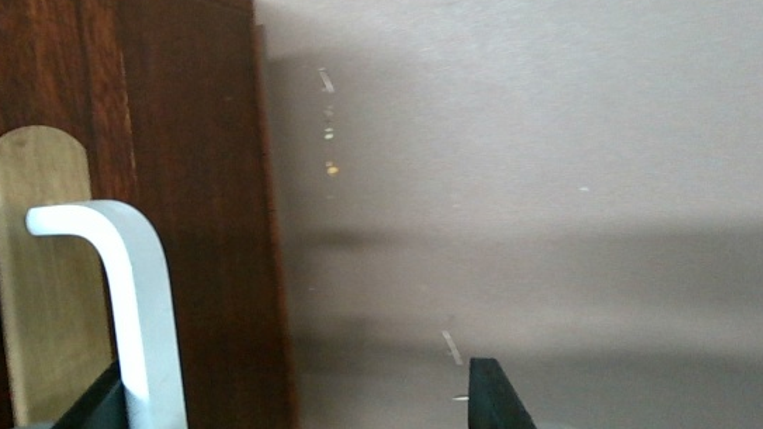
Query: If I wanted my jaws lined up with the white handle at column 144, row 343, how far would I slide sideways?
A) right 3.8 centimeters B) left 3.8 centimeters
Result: B)
